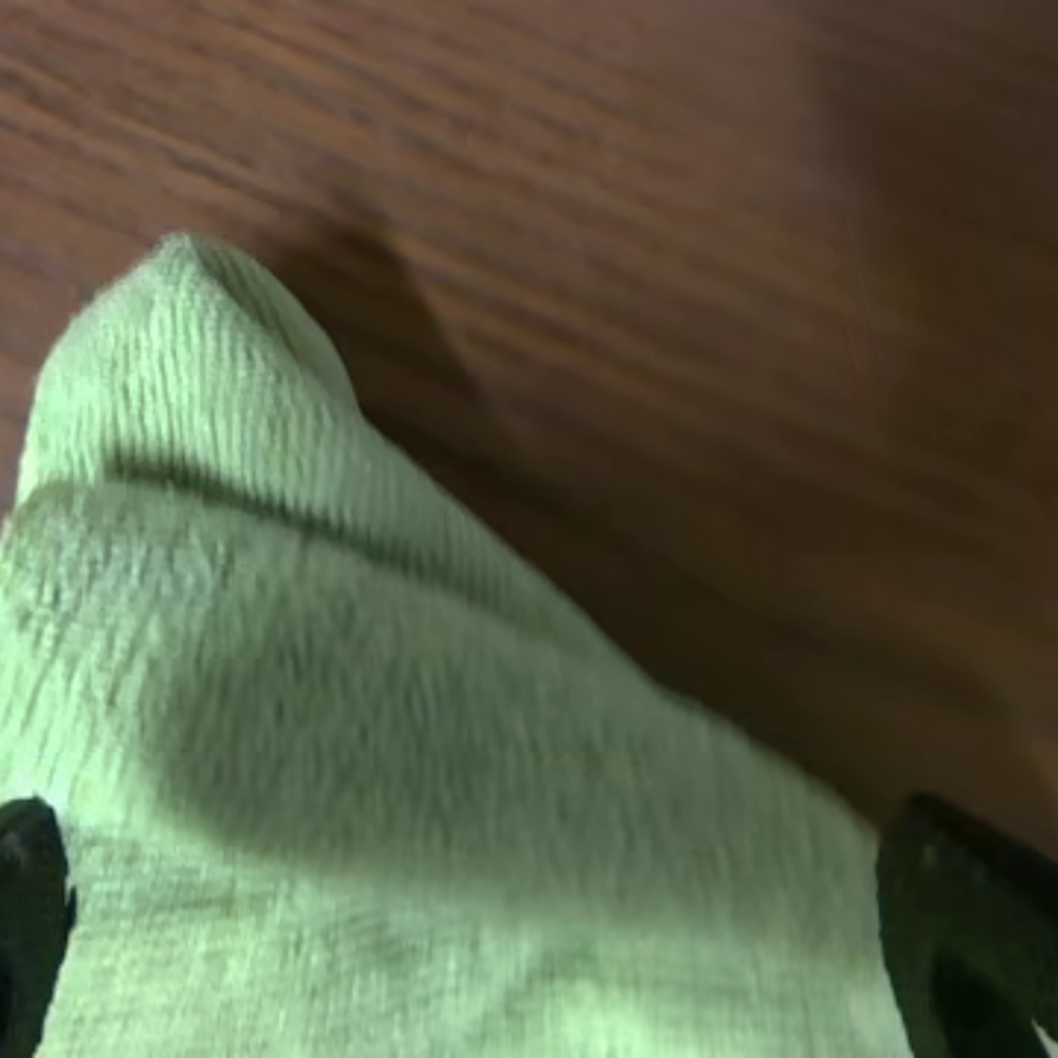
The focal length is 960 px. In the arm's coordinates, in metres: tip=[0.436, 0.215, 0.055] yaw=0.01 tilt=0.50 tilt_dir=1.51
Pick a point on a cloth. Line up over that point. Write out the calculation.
Cloth: at (439, 850)
Going straight down, the gripper lands at: (449, 799)
Error right in the picture ≈ -0.002 m
Error up in the picture ≈ -0.007 m
Picture right, in the arm's axes = (cos(yaw), sin(yaw)) = (cos(0.01), sin(0.01)) = (1.000, 0.010)
Picture up, in the arm's axes = (-sin(yaw), cos(yaw)) = (-0.010, 1.000)
Move = error right × picture right + error up × picture up = -0.002 × (1.000, 0.010) + (-0.007) × (-0.010, 1.000) = (-0.002, -0.007) m
Goal = tip + move = (0.436, 0.215) + (-0.002, -0.007) = (0.434, 0.208) m
Distance to move = √((-0.002)² + (-0.007)²) = 0.007 m
Lined up before the move (within 0.02 m)? 0.007 < 0.02, so yes
